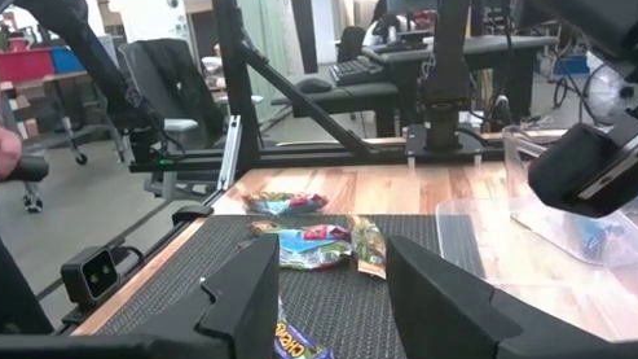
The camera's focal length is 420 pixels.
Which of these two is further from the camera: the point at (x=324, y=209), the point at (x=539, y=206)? The more distant is the point at (x=324, y=209).
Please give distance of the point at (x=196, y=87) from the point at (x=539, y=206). About 199.3 cm apart.
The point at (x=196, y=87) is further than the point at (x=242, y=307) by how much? It's 213.9 cm farther away.
